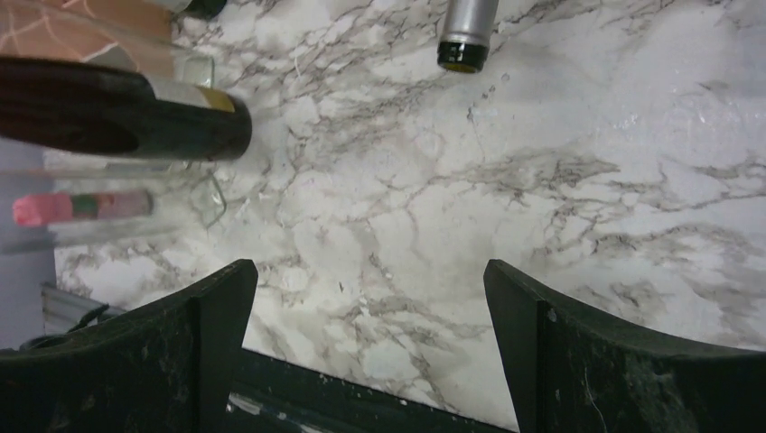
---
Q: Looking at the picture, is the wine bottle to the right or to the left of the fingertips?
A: left
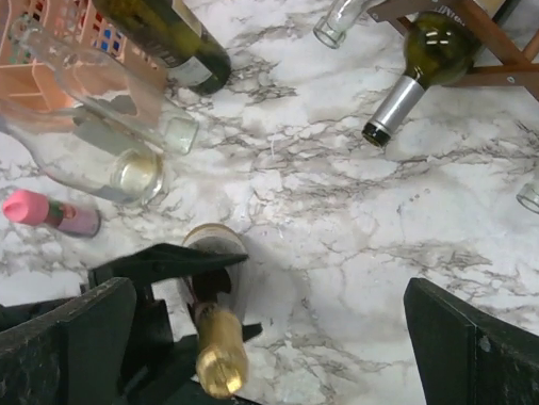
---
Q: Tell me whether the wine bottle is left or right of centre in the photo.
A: left
